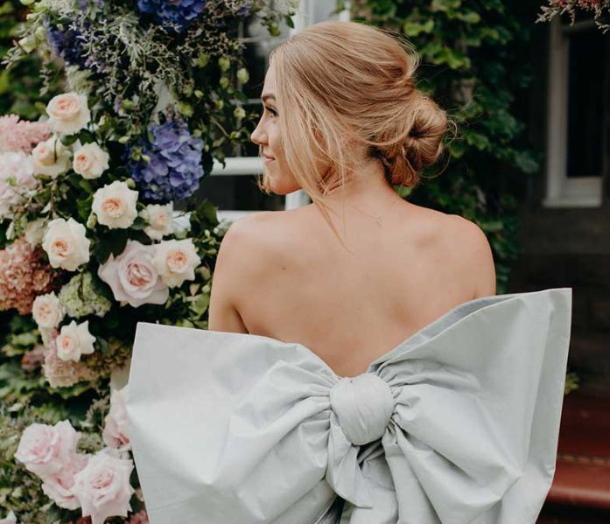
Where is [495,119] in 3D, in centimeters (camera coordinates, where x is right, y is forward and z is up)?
(87, 383, 65)

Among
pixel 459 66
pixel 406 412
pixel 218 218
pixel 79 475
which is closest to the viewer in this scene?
pixel 406 412

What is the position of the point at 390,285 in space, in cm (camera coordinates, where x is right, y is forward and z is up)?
(15, 147, -4)

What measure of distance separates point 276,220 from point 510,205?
278 cm

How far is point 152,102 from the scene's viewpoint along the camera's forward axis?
8.19 ft

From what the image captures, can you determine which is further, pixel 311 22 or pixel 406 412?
pixel 311 22

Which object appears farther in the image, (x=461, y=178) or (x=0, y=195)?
(x=461, y=178)

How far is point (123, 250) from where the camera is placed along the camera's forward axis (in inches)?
92.2

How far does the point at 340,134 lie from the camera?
150 cm

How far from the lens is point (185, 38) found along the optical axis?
247 cm

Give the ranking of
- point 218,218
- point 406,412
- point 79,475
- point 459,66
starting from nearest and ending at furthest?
point 406,412 < point 79,475 < point 218,218 < point 459,66

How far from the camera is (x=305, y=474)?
1413 millimetres

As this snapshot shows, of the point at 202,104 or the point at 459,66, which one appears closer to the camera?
the point at 202,104

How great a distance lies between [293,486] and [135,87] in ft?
4.90

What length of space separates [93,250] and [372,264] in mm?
1122

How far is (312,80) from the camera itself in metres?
1.51

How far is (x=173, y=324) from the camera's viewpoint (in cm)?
251

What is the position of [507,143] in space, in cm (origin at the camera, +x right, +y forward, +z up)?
(99, 413, 58)

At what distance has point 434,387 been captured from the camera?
1.45 meters

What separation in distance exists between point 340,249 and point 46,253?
126cm

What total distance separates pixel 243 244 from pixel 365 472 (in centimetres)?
46

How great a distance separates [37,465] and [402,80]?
1.50m

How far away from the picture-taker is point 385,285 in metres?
1.46
